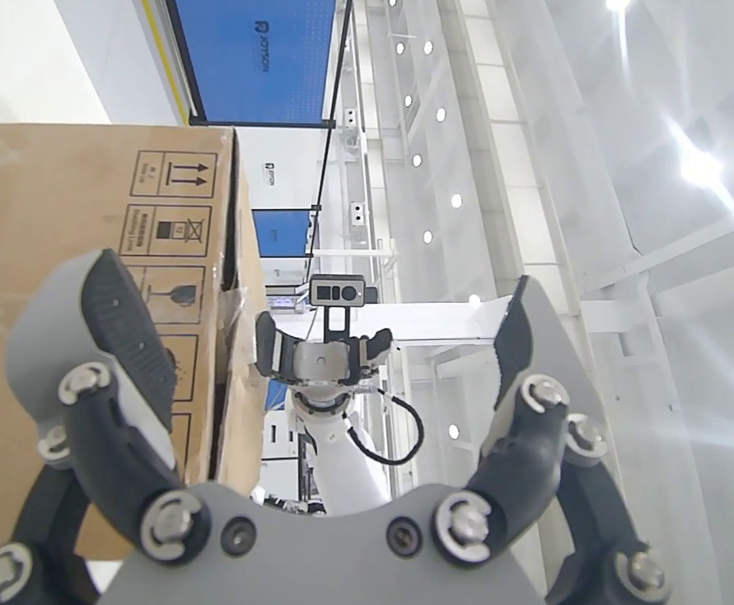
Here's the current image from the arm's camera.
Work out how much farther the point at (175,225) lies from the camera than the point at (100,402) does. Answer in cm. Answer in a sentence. From the camera, the point at (175,225) is more distant than the point at (100,402) by 12.8cm.
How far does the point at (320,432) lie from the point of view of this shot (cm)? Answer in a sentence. The camera sees the point at (320,432) at a depth of 49.1cm.
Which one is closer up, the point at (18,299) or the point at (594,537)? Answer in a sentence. Measured from the camera, the closer of the point at (18,299) and the point at (594,537) is the point at (594,537).
